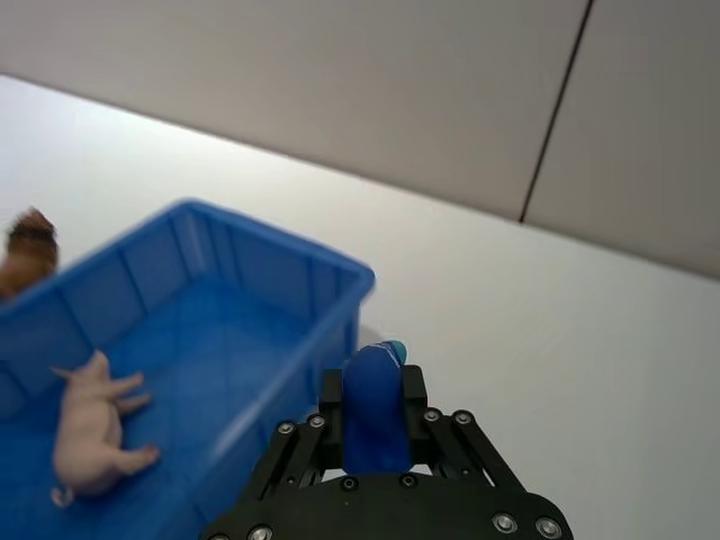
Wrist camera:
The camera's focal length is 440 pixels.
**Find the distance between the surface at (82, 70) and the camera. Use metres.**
Estimated at 0.67 metres.

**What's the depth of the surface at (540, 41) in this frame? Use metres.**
0.38 metres or so.

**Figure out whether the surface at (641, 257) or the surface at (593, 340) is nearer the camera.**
The surface at (593, 340), it seems.

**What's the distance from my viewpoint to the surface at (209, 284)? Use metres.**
The camera is 0.38 metres from the surface at (209, 284).

